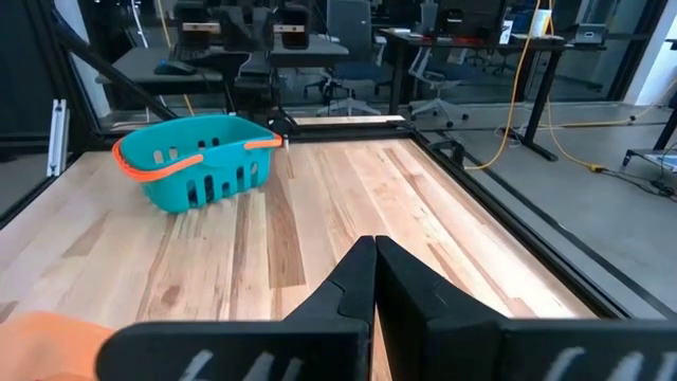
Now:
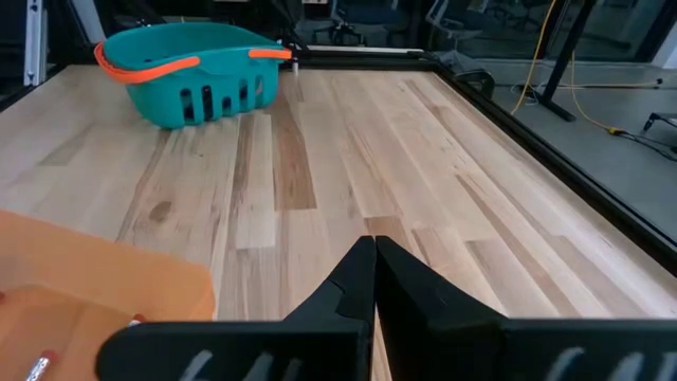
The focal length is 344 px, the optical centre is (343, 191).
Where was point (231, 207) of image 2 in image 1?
[231, 288]
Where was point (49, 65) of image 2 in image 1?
[67, 154]
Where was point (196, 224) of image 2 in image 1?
[201, 306]
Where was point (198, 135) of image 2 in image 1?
[201, 218]
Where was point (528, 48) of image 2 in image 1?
[507, 92]
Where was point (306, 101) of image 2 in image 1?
[295, 176]
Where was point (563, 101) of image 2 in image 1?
[544, 141]
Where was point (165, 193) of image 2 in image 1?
[174, 277]
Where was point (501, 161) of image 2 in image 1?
[468, 227]
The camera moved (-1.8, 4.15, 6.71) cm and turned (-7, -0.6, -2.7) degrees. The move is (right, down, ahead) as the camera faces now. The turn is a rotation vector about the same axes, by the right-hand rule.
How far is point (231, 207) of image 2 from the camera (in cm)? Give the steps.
Same point in image 1: (231, 288)
Lens distortion: small
Without the rotation = (231, 288) rotated by (7, 0.6, 2.7) degrees = (234, 239)
Shift in y = 239 - 207 = 32 px
Pixels from centre = 239 - 191 = 48 px
Depth = (focal length * move down - pixels from centre * move ahead) / shift = (344 * 4.15 - 48 * 6.71) / 32 = (1427.6 - 322.08) / 32 = 1105.52 / 32 = 34.5 cm
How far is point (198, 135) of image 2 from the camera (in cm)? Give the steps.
Same point in image 1: (201, 218)
Lens distortion: small
Without the rotation = (201, 218) rotated by (7, 0.6, 2.7) degrees = (205, 169)
Shift in y = 169 - 135 = 34 px
Pixels from centre = 169 - 191 = -22 px
Depth = (focal length * move down - pixels from centre * move ahead) / shift = (344 * 4.15 - (-22) * 6.71) / 34 = (1427.6 - (-147.62)) / 34 = 1575.22 / 34 = 46.3 cm
